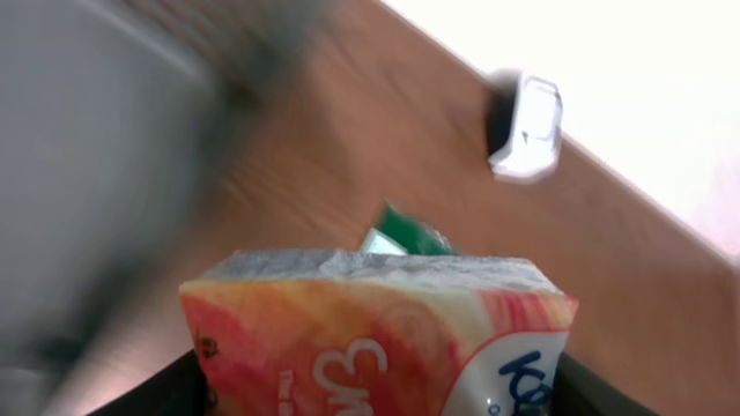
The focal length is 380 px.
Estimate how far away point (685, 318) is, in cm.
74.1
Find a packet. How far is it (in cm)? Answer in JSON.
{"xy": [338, 333], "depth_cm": 6.5}
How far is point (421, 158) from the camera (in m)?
0.512
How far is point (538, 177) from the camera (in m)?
0.619
